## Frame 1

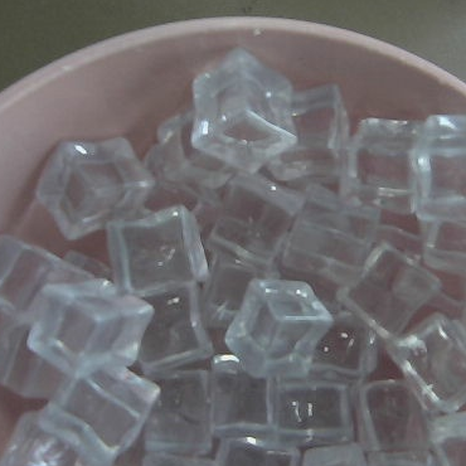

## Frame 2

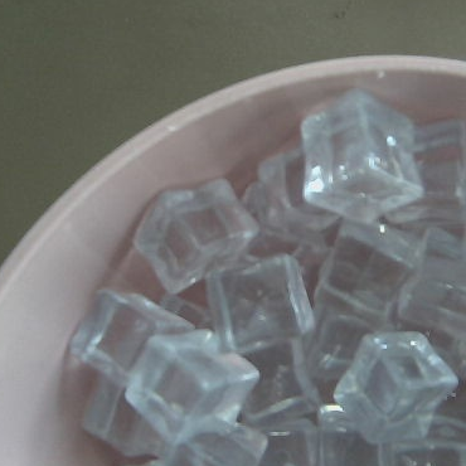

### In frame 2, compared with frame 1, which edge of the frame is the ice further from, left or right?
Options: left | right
left

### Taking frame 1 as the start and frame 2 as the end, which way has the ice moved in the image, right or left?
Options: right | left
right

